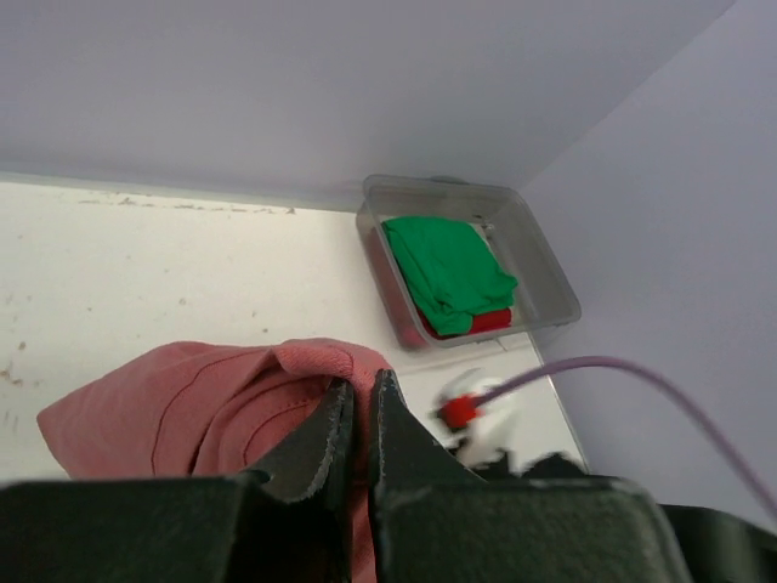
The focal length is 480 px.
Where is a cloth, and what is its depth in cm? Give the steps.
Pixel: (457, 282)
Edge pixels: (419, 216), (479, 313)
Span in pixels = sqrt((479 - 419)**2 + (313 - 216)**2) = 114 px
Real span ~ 19.3 cm
Distance = focal length * real span / span in pixels = 480 * 19.3 / 114 = 81.3 cm
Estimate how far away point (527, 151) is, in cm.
88.0
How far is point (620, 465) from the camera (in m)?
0.861
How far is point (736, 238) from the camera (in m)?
0.716
